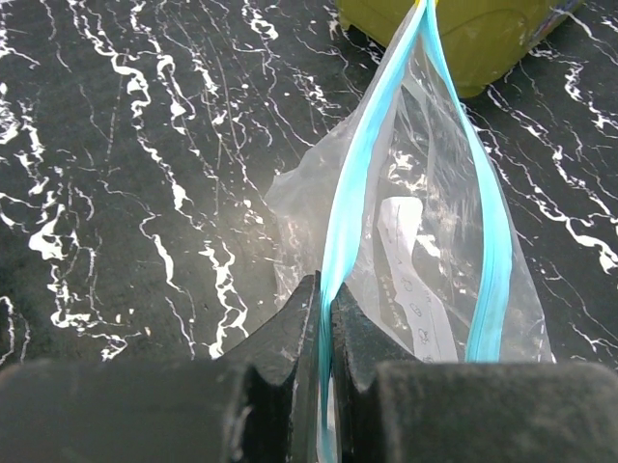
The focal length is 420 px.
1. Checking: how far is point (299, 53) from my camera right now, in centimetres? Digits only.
50.5
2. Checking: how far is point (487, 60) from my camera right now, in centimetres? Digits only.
41.9
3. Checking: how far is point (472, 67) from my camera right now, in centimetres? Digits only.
42.7
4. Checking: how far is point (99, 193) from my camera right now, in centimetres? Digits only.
41.8
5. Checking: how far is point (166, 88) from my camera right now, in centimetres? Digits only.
47.7
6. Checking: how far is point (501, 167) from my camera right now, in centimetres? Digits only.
44.0
